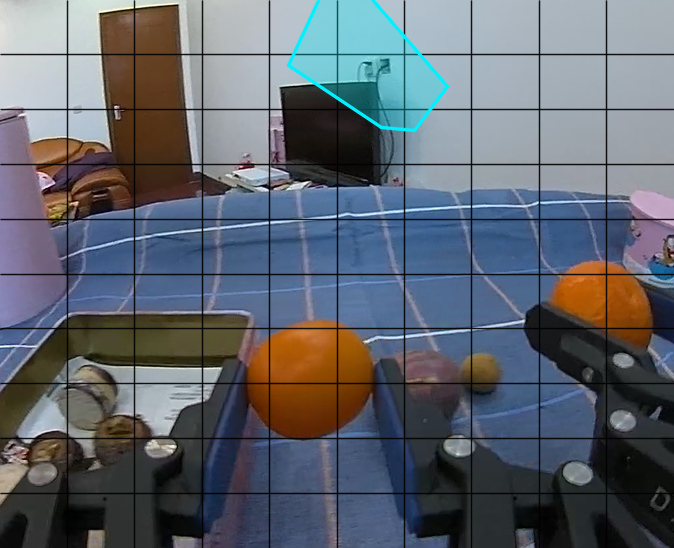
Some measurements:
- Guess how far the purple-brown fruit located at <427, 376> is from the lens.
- About 19.7 cm.
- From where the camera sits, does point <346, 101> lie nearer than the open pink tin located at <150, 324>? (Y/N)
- N
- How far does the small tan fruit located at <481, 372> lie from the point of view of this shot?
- The small tan fruit located at <481, 372> sits about 23.8 cm away.
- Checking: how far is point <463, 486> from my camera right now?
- Depth: 6.7 cm.
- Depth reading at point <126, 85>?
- Somewhere near 341.1 cm.
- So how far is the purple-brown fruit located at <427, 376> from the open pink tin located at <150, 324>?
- That's roughly 18.3 cm.
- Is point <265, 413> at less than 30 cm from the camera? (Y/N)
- Y
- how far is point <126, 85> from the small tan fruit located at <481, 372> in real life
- It comes to 435.8 cm.
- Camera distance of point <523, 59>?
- That's 107.0 cm.
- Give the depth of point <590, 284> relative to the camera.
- It's 12.5 cm away.
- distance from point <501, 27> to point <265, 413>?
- 142.1 cm
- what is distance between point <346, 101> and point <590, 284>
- That's roughly 169.5 cm.
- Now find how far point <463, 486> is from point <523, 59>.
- The distance is about 136.8 cm.
